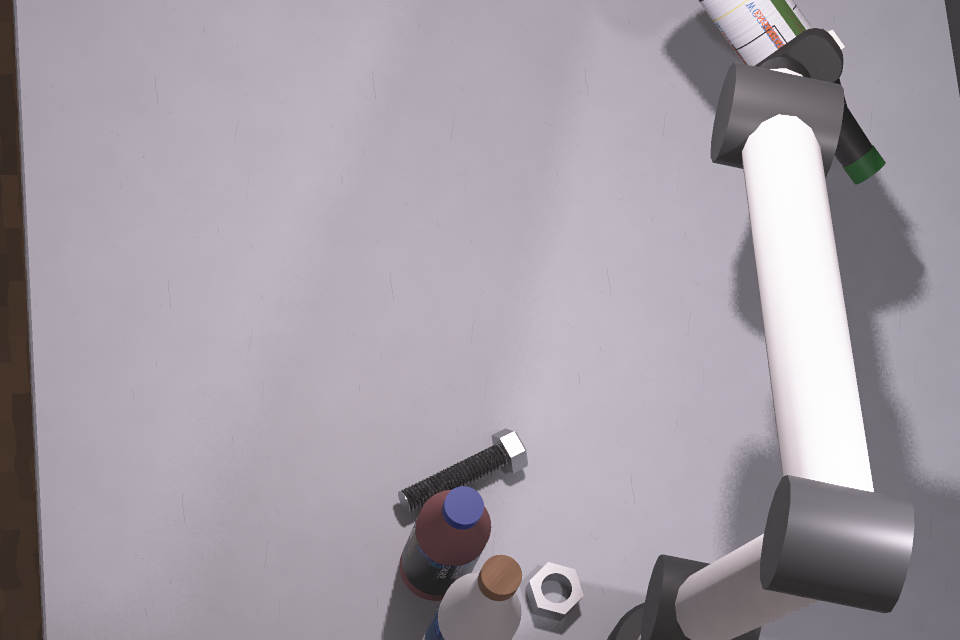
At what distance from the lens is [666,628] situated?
2419 mm

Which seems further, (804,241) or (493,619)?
(493,619)

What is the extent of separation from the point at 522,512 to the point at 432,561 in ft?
0.475

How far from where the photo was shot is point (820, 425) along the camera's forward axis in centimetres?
206.2

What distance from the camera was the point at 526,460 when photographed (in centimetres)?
262.4

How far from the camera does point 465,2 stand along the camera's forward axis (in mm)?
2788

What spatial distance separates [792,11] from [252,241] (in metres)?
0.478

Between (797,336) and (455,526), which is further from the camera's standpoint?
(455,526)

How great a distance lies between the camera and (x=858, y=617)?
2642mm

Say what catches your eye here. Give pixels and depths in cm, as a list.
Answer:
- nut [561,577]: 260.1 cm

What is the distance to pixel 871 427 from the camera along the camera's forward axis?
2704 mm

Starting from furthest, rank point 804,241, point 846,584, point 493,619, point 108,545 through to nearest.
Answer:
1. point 108,545
2. point 493,619
3. point 804,241
4. point 846,584

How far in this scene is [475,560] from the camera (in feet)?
8.263

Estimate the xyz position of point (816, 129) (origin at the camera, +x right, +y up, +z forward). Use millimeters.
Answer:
(234, 133, 2285)

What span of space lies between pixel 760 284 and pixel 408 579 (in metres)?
0.512

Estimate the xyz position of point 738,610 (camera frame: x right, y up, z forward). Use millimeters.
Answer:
(176, -197, 2229)

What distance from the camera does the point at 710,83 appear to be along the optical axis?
2796 mm

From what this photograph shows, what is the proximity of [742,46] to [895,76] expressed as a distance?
0.295m
